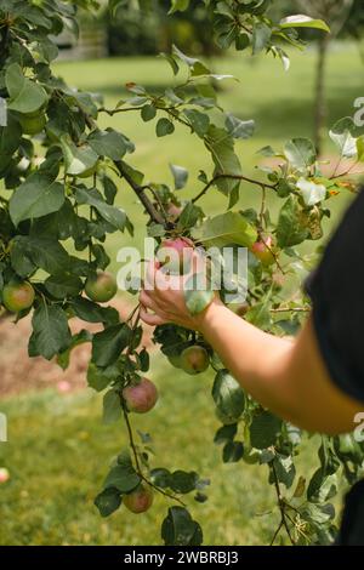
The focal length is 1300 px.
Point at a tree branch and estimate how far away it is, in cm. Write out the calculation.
Location: (231, 177)
Opposite edges: (194, 197), (274, 186)
Size in the image = √((274 - 194)² + (197 - 186)²) = 81 px
Actual size ≈ 14.3 cm
Distance = focal length × actual size / size in the image = 1300 × 14.3 / 81 = 229.5 cm
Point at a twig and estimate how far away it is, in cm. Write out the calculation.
Location: (138, 463)
Opposite edges: (120, 395), (182, 506)
Size in the image = √((182 - 120)² + (506 - 395)²) = 127 px
Actual size ≈ 23.0 cm
Distance = focal length × actual size / size in the image = 1300 × 23.0 / 127 = 235.4 cm
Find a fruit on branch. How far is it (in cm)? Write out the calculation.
Location: (176, 255)
Opposite edges: (175, 274), (177, 238)
Size in the image = √((177 - 175)² + (274 - 238)²) = 36 px
Actual size ≈ 5.8 cm
Distance = focal length × actual size / size in the image = 1300 × 5.8 / 36 = 209.4 cm
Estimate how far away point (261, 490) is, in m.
3.601
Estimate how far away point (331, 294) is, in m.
1.600
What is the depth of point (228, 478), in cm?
368.8
